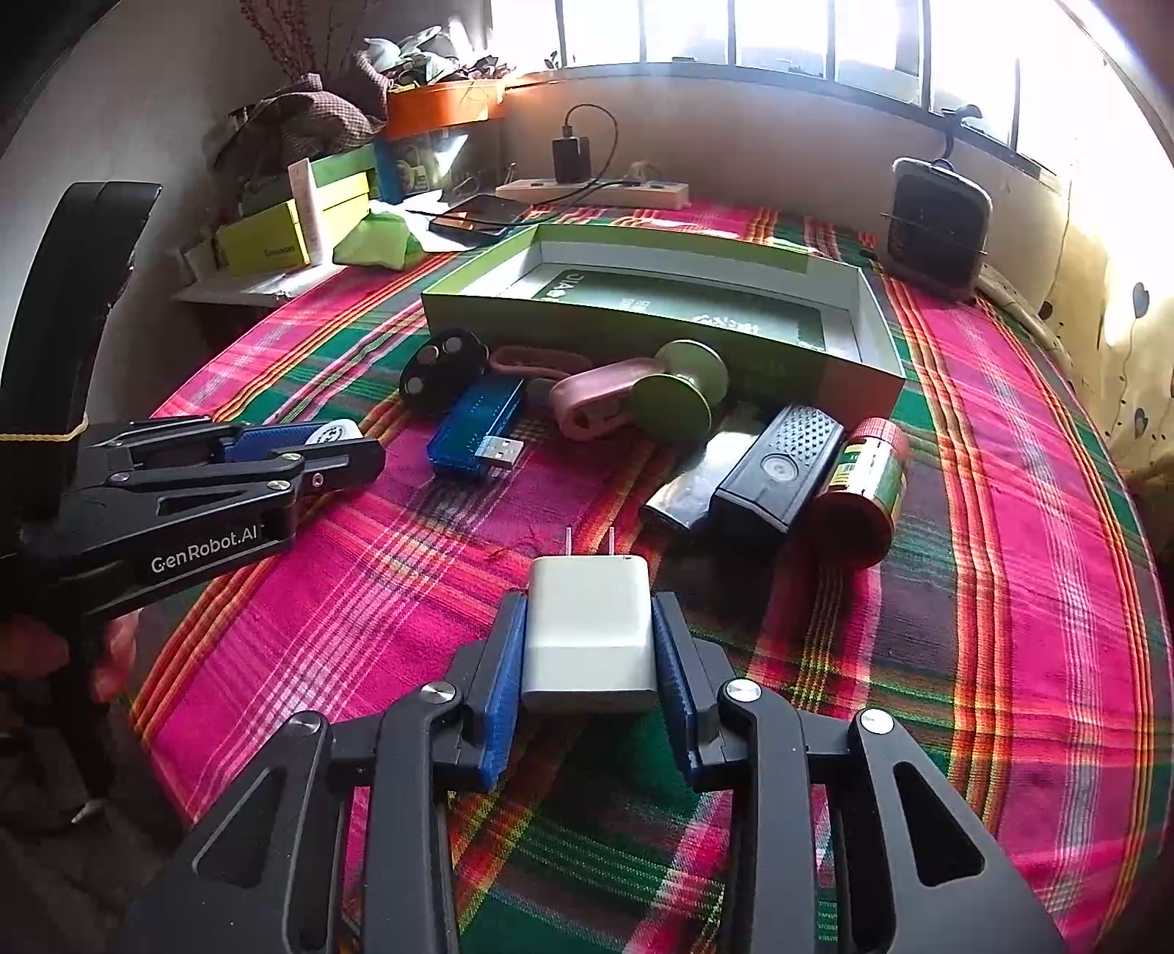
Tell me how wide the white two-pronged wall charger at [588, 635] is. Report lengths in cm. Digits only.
3.1
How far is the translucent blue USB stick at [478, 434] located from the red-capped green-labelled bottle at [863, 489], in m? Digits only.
0.135
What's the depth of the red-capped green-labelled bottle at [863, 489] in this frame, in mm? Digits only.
117
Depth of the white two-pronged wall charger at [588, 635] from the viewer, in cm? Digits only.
10.4
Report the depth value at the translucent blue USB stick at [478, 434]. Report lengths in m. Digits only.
0.167
